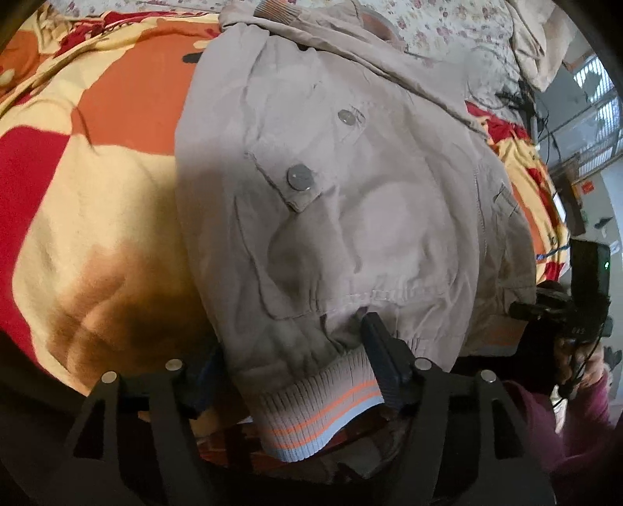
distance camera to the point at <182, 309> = 10cm
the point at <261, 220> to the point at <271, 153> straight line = 4cm
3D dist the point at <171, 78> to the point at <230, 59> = 5cm
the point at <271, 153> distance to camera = 12cm
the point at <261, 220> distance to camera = 11cm
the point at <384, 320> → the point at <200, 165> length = 12cm
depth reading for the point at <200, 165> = 10cm
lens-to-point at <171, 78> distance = 13cm
